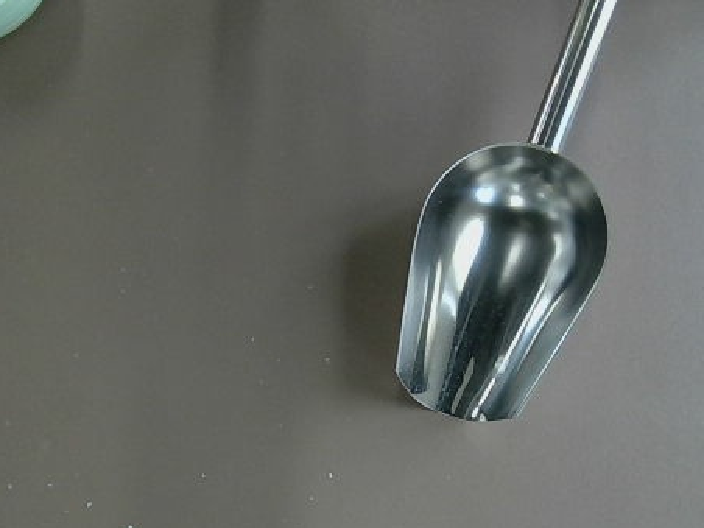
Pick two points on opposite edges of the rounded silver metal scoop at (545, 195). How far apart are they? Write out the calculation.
Real span ≈ 8.1 cm
Endpoints: (446, 171), (603, 210)
Span in pixels = √((603 - 446)² + (210 - 171)²) = 162 px
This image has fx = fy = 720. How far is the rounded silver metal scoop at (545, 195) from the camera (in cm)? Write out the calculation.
Distance = focal length × real span / span in pixels = 720 × 8.1 / 162 = 36.0 cm
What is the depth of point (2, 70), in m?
0.411
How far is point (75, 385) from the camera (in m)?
0.399
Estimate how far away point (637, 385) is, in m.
0.396
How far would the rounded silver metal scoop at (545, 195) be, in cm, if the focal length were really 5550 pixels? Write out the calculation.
Distance = focal length × real span / span in pixels = 5550 × 8.1 / 162 = 277.5 cm
